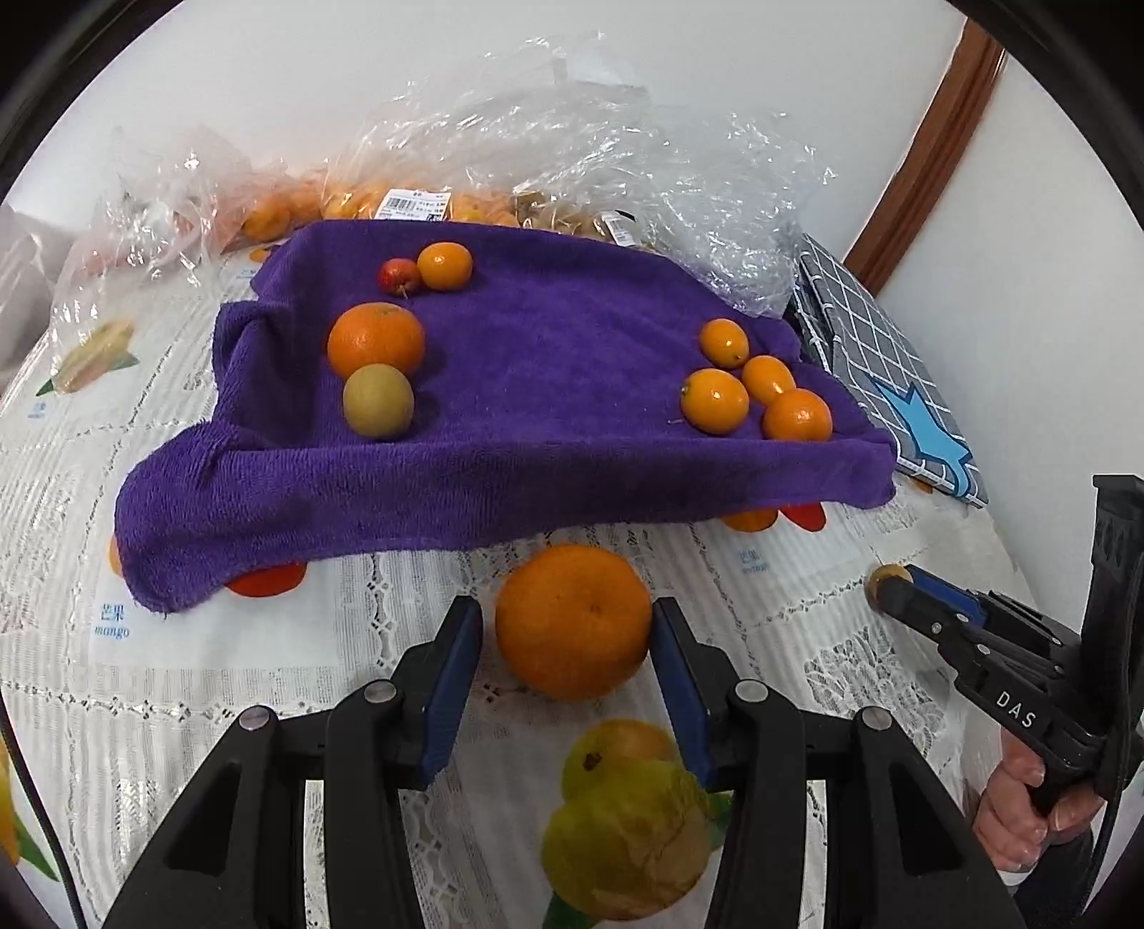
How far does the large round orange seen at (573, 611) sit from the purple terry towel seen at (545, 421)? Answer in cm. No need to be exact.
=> Estimated: 10 centimetres.
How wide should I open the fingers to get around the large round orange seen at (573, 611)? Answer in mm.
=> About 40 millimetres.
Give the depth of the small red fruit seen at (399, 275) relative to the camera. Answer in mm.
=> Close to 209 millimetres.
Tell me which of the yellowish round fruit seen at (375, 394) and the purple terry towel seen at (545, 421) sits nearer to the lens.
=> The yellowish round fruit, by the look of it.
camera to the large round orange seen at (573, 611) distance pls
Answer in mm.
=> Depth: 102 millimetres.
